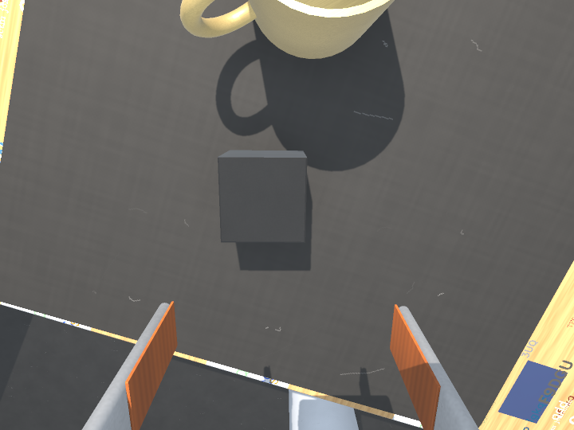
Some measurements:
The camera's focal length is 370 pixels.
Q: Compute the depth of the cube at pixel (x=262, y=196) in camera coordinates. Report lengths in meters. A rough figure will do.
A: About 0.22 meters
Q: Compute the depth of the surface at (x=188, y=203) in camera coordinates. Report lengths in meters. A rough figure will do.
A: About 0.28 meters
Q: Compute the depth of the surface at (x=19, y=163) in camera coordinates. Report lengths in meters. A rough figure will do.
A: About 0.27 meters
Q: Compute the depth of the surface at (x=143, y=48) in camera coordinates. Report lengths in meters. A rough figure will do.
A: About 0.25 meters
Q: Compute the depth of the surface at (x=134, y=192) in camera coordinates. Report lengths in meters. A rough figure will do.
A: About 0.27 meters
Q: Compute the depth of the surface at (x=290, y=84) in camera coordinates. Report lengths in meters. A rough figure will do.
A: About 0.26 meters
